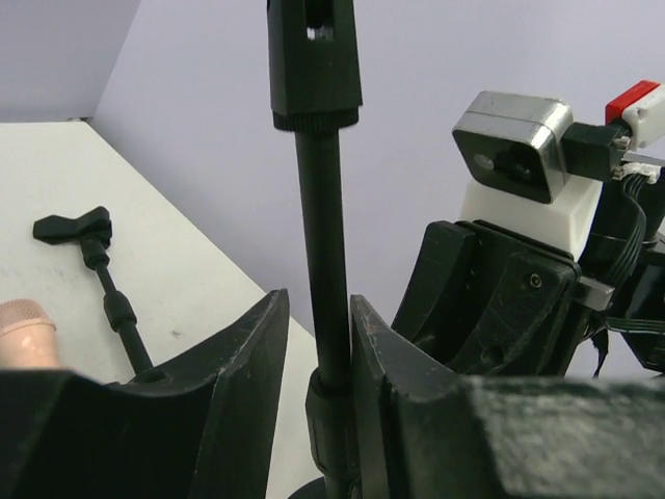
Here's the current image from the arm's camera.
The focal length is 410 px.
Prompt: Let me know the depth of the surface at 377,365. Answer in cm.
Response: Close to 8.2 cm.

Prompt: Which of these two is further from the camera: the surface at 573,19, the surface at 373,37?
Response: The surface at 373,37 is the more distant one.

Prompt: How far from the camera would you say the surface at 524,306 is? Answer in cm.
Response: 16.5 cm from the camera.

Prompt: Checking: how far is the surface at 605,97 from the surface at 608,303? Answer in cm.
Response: Estimated: 43.3 cm.

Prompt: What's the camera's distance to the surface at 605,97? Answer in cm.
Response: The depth is 47.8 cm.

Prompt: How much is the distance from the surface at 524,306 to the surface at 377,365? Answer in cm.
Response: Just about 10.8 cm.

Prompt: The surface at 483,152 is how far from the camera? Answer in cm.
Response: Around 17.4 cm.

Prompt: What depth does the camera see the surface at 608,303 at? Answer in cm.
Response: The camera is 16.2 cm from the surface at 608,303.

